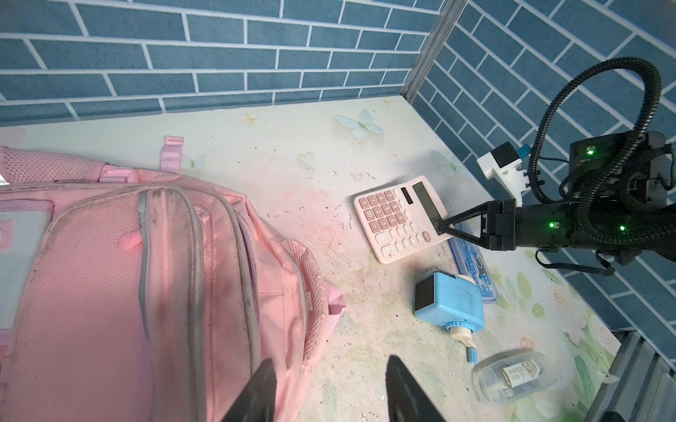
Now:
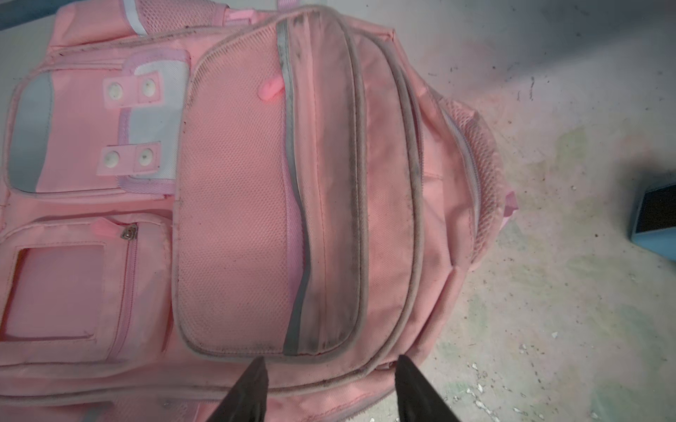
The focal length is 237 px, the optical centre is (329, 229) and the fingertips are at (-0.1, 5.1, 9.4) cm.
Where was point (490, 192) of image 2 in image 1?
[317, 303]
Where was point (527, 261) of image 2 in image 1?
[359, 342]
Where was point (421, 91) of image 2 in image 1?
[268, 234]
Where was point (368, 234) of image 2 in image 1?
[211, 358]
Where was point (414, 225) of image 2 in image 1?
[249, 344]
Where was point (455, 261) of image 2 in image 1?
[291, 364]
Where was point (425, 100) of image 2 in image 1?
[272, 240]
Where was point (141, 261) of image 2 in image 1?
out of view
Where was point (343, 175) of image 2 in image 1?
[183, 318]
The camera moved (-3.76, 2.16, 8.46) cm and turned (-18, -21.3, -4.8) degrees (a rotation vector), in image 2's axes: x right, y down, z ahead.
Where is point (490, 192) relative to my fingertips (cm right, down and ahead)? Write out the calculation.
Match in image 1: (317, 303)
Lens distortion: small
Without the rotation = (317, 303) rotated by (18, 21.3, 4.8) degrees = (404, 230)
Parallax in x = 404 - 490 = -86 px
Pixels from centre = 404 - 329 = 75 px
Depth = (focal length * move right - pixels from centre * move ahead) / parallax = (237 * (-3.76) - 75 * 8.46) / (-86) = (-891.12 - 634.5) / (-86) = -1525.62 / (-86) = 17.7 cm
Right of the camera = (x - centre x) * depth / focal length = (490 - 329) * 17.7 / 237 = 12.0 cm
Down from the camera = (y - centre y) * depth / focal length = (192 - 229) * 17.7 / 237 = -2.8 cm
Offset = (right, down, depth) - fingertips = (12.0, -2.8, 17.7) - (-0.1, 5.1, 9.4) = (12.1, -7.9, 8.3) cm
Between the fingers? no
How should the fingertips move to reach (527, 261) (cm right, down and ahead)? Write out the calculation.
Match in image 1: (359, 342)
Lens distortion: small
Without the rotation = (359, 342) rotated by (18, 21.3, 4.8) degrees = (443, 273)
Parallax in x = 443 - 527 = -84 px
Pixels from centre = 443 - 329 = 114 px
Depth = (focal length * move right - pixels from centre * move ahead) / parallax = (237 * (-3.76) - 114 * 8.46) / (-84) = (-891.12 - 964.44) / (-84) = -1855.56 / (-84) = 22.1 cm
Right of the camera ≈ 18.7 cm
Down from the camera ≈ 2.7 cm
Offset = (right, down, depth) - fingertips = (18.7, 2.7, 22.1) - (-0.1, 5.1, 9.4) = (18.8, -2.4, 12.7) cm
Between the fingers? no
